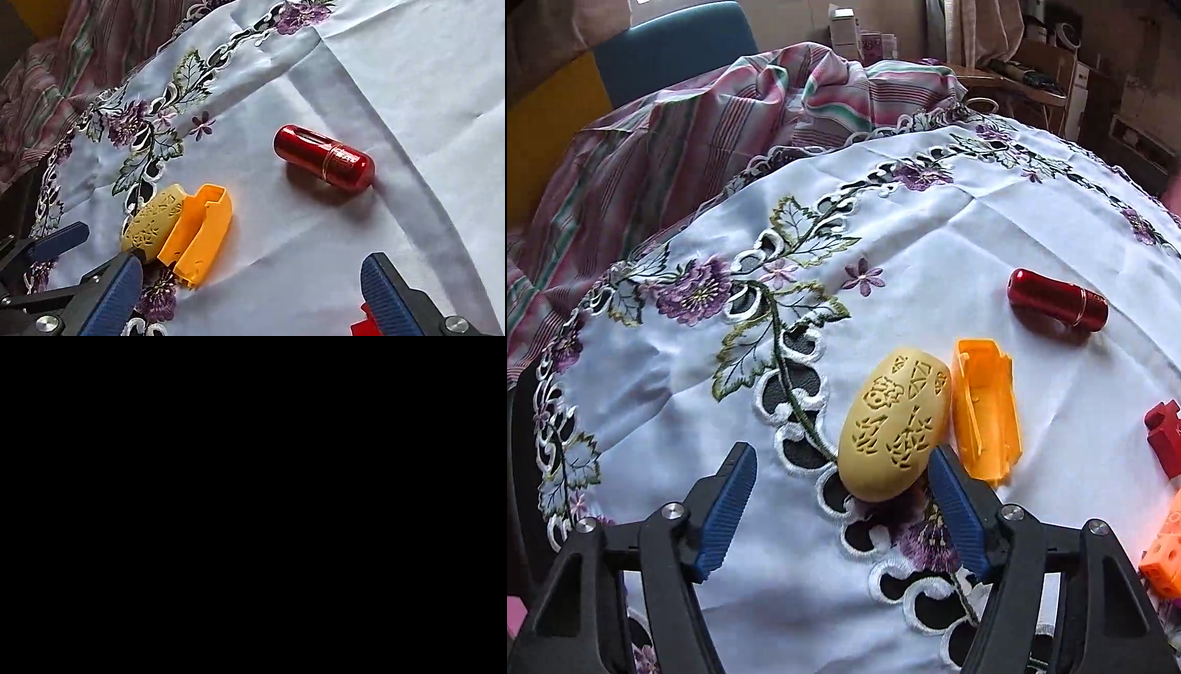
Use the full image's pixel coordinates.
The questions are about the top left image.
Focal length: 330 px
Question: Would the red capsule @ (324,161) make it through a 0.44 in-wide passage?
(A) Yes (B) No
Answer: B

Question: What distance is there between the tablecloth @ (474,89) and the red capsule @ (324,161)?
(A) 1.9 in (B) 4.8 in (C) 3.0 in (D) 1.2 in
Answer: B

